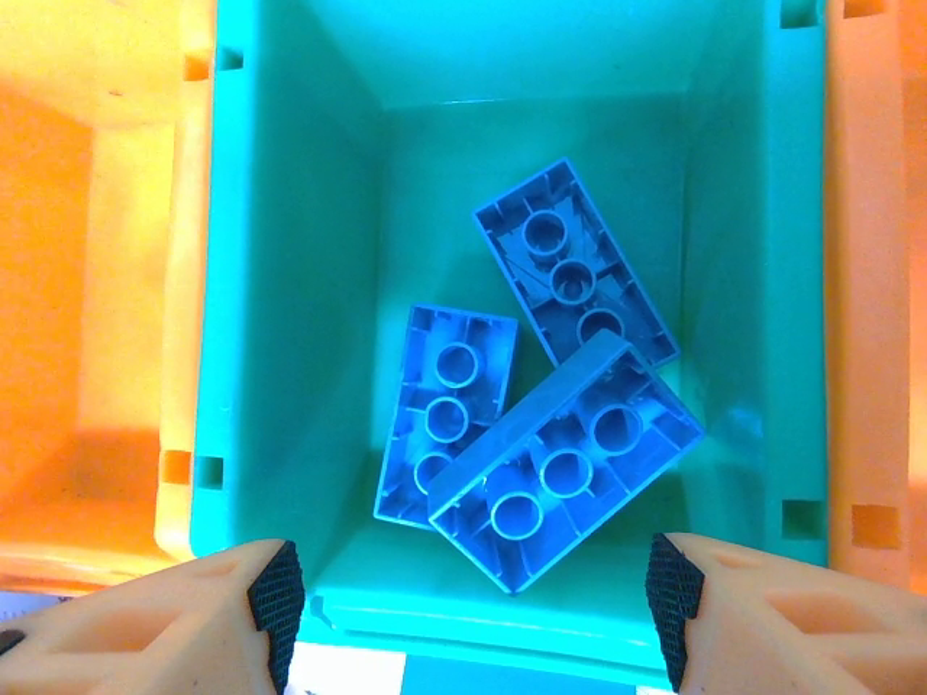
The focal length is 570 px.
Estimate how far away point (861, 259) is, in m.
0.09
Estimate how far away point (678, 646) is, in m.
0.08
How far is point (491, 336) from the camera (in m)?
0.17
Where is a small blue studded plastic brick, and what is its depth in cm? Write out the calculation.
Position in the image: (594, 435)
Opposite edges: (462, 551), (659, 377)
Span in the image = √((659 - 462)² + (551 - 377)²) = 263 px
Real span ≈ 6.4 cm
Distance = focal length · real span / span in the image = 570 · 6.4 / 263 = 13.9 cm
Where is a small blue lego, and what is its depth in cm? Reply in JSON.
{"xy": [458, 354], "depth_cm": 16.7}
